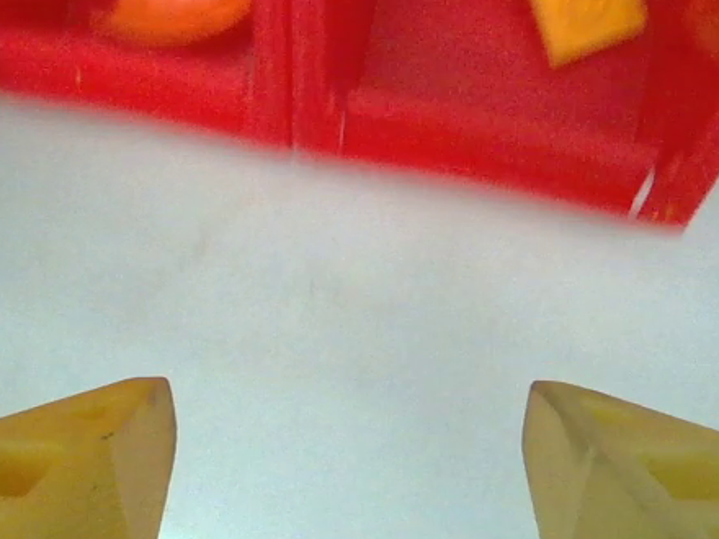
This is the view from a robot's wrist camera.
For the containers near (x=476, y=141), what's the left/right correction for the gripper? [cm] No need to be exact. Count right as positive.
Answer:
4
